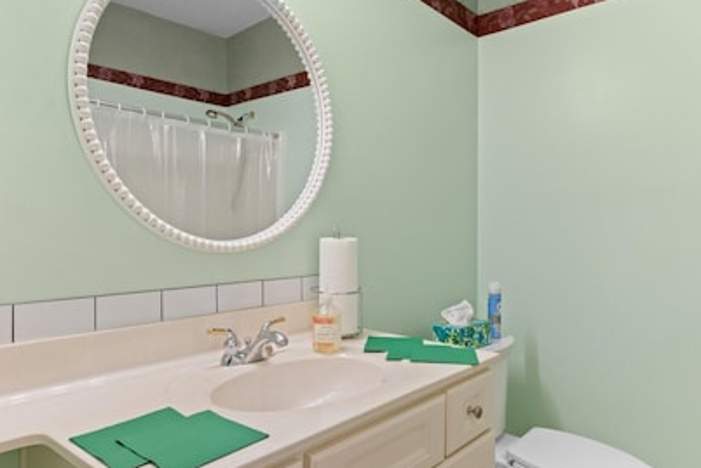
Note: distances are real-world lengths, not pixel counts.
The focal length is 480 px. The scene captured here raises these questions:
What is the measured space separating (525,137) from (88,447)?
1.90 metres

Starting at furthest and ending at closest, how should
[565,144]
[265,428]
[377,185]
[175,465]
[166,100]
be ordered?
[565,144], [377,185], [166,100], [265,428], [175,465]

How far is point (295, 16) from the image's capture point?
4.47 feet

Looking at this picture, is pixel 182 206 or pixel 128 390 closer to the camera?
pixel 128 390

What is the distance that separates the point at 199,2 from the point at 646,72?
1.55 metres

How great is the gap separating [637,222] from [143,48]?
1.70 meters

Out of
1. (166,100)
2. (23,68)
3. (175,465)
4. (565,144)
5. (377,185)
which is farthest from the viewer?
(565,144)

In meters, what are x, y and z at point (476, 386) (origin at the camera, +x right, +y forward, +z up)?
(0.30, 1.15, -0.37)

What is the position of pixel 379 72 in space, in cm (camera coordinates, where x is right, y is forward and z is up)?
(10, 164, 55)

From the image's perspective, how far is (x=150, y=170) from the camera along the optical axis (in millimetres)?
1076

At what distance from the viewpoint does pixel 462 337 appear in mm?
1568

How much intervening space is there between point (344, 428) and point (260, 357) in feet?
1.23

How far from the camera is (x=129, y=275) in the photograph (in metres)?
1.03

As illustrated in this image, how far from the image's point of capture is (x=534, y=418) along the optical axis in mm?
2004

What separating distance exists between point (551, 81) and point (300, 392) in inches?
63.0

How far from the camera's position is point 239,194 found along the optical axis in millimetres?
1255

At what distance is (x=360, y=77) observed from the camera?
61.8 inches

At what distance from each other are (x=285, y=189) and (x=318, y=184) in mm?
103

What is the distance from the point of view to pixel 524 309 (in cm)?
203

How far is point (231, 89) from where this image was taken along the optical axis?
4.08 ft

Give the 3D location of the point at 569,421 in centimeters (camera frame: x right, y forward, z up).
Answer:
(87, 192, -75)

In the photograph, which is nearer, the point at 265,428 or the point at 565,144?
the point at 265,428

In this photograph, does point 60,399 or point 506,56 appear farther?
point 506,56
